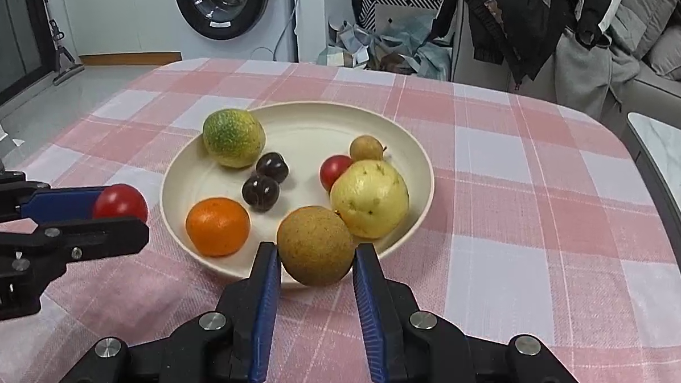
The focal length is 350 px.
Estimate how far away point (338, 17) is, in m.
1.39
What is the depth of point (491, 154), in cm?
28.4
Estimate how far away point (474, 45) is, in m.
0.86
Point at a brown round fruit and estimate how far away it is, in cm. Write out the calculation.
Pixel: (315, 244)
Edge pixels: (285, 216), (345, 275)
Apparent span = √((345 - 285)² + (275 - 216)²) = 84 px
Physical span ≈ 2.7 cm
Depth = focal length · physical span / apparent span = 350 · 2.7 / 84 = 11.3 cm
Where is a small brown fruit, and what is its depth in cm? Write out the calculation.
Pixel: (366, 148)
Edge pixels: (349, 148), (384, 147)
Apparent span = √((384 - 349)² + (148 - 147)²) = 35 px
Physical span ≈ 2.7 cm
Depth = focal length · physical span / apparent span = 350 · 2.7 / 35 = 27.0 cm
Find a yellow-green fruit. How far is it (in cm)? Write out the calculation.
Pixel: (370, 198)
Edge pixels: (344, 172), (399, 226)
Apparent span = √((399 - 344)² + (226 - 172)²) = 77 px
Physical span ≈ 4.4 cm
Depth = focal length · physical span / apparent span = 350 · 4.4 / 77 = 20.0 cm
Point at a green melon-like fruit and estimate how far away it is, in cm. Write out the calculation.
Pixel: (232, 138)
Edge pixels: (201, 135), (265, 142)
Apparent span = √((265 - 201)² + (142 - 135)²) = 64 px
Physical span ≈ 5.1 cm
Depth = focal length · physical span / apparent span = 350 · 5.1 / 64 = 27.9 cm
